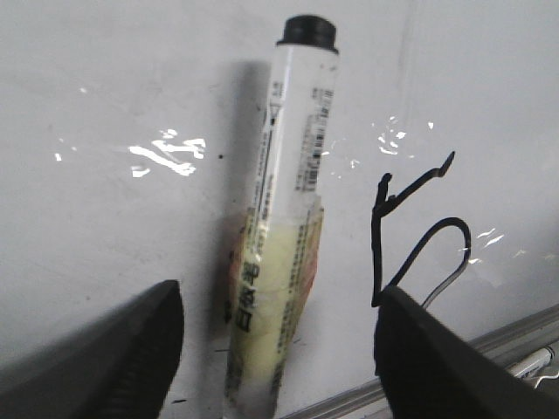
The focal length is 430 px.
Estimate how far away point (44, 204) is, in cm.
10.7
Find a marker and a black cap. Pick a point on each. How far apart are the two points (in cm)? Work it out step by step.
Marker: at (274, 259), depth ~ 10.9 cm
Black cap: at (306, 30), depth ~ 9.9 cm
Offset in the image plane ~ 5.5 cm
Depth offset = 10.9 - 9.9 = 1.0 cm
Total distance = sqrt(offset in the image plane**2 + depth offset**2) = sqrt(5.5**2 + 1.0**2) = 5.6 cm
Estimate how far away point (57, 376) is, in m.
0.071
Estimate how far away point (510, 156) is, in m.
0.192
